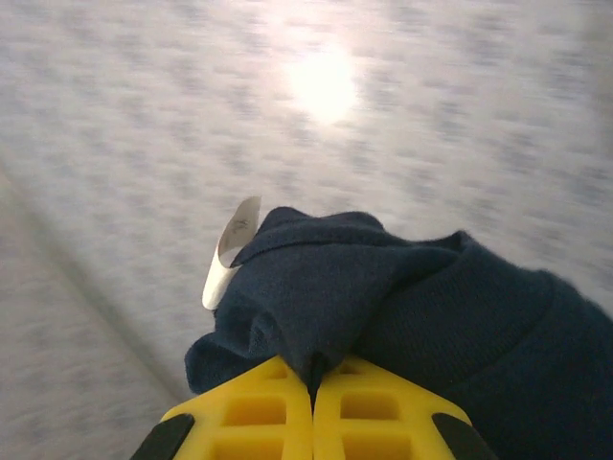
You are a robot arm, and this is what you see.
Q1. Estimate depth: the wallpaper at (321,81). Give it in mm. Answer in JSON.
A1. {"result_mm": 457}

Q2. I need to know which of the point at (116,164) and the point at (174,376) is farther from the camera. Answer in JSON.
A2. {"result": "point at (174,376)"}

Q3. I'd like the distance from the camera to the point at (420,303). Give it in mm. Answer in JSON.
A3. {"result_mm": 87}

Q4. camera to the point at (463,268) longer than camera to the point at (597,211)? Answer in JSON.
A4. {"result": false}

